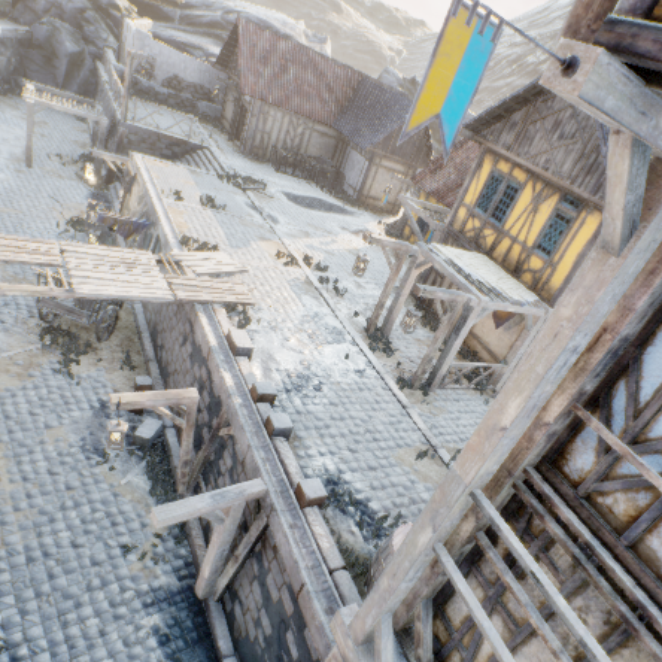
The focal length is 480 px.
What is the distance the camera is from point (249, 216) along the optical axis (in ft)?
65.2

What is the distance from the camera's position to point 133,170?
67.5 feet

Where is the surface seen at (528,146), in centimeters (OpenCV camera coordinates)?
(593, -544, 1406)

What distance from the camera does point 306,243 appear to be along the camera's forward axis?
19.6m

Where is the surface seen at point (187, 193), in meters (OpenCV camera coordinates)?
(-5.38, -5.22, 19.74)

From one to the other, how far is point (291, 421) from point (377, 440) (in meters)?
1.97

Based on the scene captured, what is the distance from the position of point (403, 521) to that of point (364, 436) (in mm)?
2263

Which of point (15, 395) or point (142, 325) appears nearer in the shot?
point (15, 395)

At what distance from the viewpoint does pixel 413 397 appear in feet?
40.8

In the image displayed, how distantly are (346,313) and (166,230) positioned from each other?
614cm

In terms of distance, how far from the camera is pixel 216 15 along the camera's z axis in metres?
42.6

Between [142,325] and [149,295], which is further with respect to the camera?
[142,325]

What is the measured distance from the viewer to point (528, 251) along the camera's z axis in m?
14.0

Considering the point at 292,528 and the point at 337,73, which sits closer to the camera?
the point at 292,528

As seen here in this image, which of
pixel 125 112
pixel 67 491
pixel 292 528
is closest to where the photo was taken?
pixel 292 528

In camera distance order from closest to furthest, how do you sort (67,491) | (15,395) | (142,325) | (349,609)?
(349,609) → (67,491) → (15,395) → (142,325)

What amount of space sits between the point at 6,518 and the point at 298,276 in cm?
1013

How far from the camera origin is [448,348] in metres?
12.3

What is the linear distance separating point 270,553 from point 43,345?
10.0 meters

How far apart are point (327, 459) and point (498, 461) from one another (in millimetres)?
5816

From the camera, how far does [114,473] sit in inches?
457

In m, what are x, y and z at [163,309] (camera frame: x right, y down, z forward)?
(-5.00, -0.59, 15.43)

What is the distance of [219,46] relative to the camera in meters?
40.9
